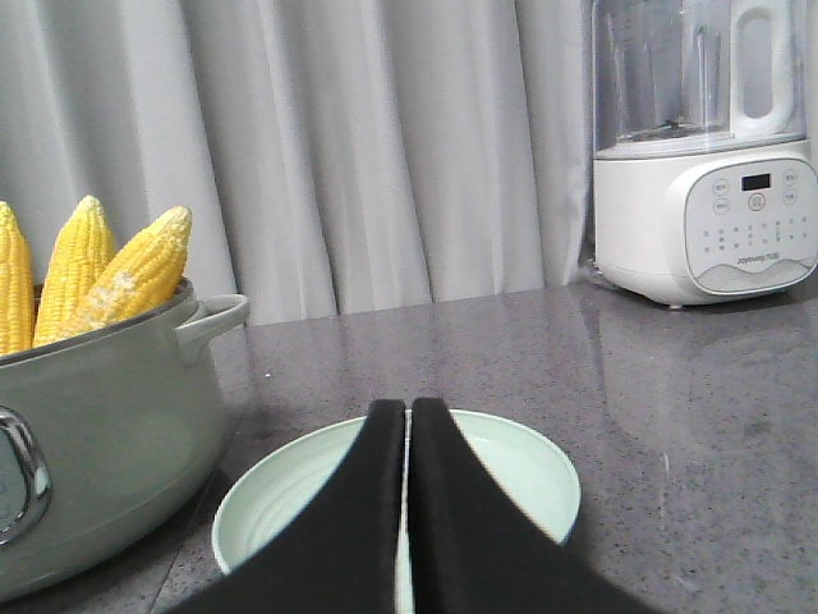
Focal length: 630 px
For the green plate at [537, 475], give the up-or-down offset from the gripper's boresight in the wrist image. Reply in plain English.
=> In the wrist view, the vertical jog that puts the tool tip in line with the green plate at [537, 475] is 15.6 cm down.
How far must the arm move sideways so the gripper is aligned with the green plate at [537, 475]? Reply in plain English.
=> With respect to the gripper tips, the lateral displacement of the green plate at [537, 475] is 7.9 cm to the right.
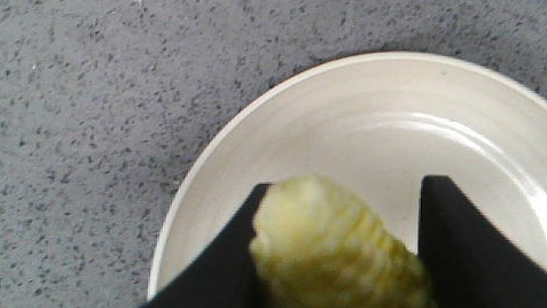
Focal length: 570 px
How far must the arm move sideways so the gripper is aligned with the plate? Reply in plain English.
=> With respect to the gripper tips, the lateral displacement of the plate is 6.1 cm to the right.
